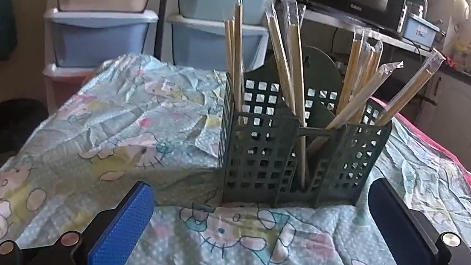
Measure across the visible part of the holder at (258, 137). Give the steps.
Real span: about 17.7 cm
Opposite edges: (302, 203), (309, 47)
Apparent span = sqrt((309 - 302)^2 + (203 - 47)^2) = 156 px
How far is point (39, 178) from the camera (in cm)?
20.9
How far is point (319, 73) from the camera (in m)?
0.301
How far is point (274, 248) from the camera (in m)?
0.219
